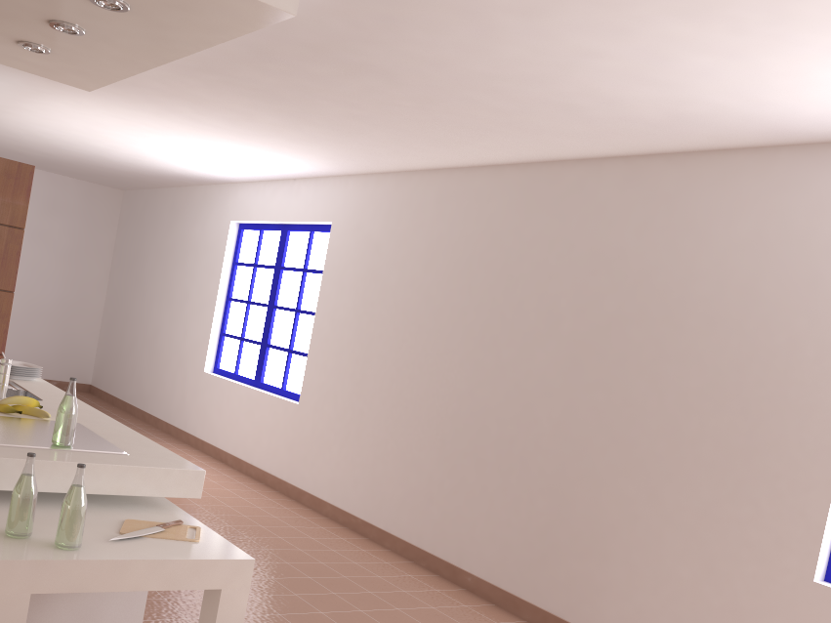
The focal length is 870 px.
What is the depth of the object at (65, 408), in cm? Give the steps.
Endpoints: (71, 377), (62, 447)
Real size ≈ 23.7 cm
Size in the image = √((71 − 62)² + (447 − 377)²) = 71 px
Distance from the camera = focal length × real size / size in the image = 870 × 23.7 / 71 = 290.4 cm
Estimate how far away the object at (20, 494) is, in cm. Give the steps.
Endpoints: (32, 452), (17, 537)
Real size ≈ 23.8 cm
Size in the image = √((32 − 17)² + (537 − 452)²) = 86 px
Distance from the camera = focal length × real size / size in the image = 870 × 23.8 / 86 = 240.8 cm
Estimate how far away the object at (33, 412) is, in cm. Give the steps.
Endpoints: (11, 408), (50, 414)
Real size ≈ 15.3 cm
Size in the image = √((50 − 11)² + (414 − 408)²) = 39 px
Distance from the camera = focal length × real size / size in the image = 870 × 15.3 / 39 = 341.3 cm
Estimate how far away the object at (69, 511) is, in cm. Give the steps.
Endpoints: (81, 463), (66, 549)
Real size ≈ 23.7 cm
Size in the image = √((81 − 66)² + (549 − 463)²) = 87 px
Distance from the camera = focal length × real size / size in the image = 870 × 23.7 / 87 = 237.0 cm
